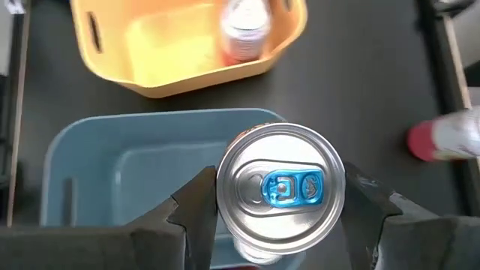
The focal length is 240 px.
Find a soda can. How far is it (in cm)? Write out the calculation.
Position in the image: (245, 14)
Edges: (221, 31), (268, 31)
Apparent size = 268 - 221 = 47 px
Real size ≈ 6.0 cm
Depth = focal length × real size / apparent size = 240 × 6.0 / 47 = 30.6 cm
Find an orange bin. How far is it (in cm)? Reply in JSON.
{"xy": [148, 40], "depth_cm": 41.7}
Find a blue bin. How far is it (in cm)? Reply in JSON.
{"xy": [125, 157], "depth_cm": 37.4}
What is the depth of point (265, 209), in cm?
9.9
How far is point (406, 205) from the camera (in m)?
0.07
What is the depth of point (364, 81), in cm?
43.2
